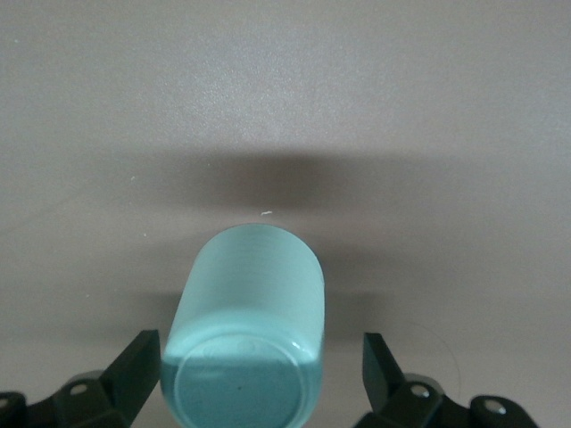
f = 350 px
In this image, is the light blue cup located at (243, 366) less than 0.11 m from the tips of the fingers?

Yes.

